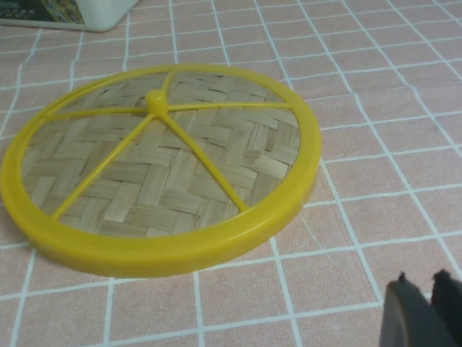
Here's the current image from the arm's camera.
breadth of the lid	8.4 in.
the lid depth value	12.5 in.
